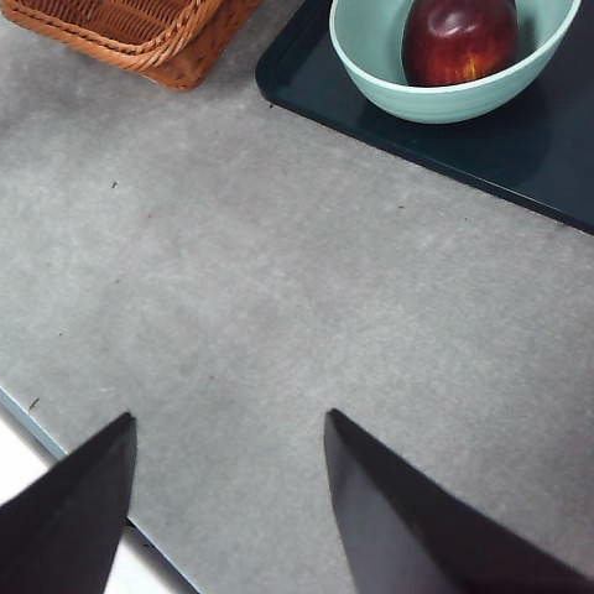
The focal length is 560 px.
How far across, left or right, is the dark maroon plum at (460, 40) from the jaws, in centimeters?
Right by 11.6 centimetres.
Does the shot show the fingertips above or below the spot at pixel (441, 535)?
Above.
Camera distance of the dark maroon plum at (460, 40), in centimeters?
28.0 centimetres.
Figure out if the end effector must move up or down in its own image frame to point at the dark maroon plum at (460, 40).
Up.
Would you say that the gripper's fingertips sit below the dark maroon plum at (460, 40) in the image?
Yes.
